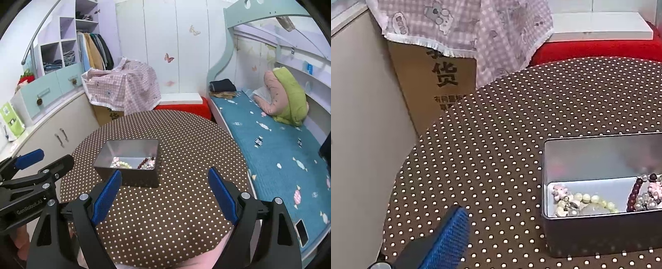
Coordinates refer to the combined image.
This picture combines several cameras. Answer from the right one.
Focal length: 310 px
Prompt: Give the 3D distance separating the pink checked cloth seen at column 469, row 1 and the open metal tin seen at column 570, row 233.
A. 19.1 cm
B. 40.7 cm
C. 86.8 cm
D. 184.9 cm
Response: C

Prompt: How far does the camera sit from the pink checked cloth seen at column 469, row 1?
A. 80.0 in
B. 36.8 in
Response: B

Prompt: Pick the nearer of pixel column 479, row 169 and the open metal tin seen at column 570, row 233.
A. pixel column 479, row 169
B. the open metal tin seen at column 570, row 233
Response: B

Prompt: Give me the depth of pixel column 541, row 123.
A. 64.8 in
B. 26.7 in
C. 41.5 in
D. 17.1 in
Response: D

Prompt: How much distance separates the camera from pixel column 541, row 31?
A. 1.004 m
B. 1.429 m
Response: B

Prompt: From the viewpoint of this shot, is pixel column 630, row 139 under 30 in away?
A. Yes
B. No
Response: A

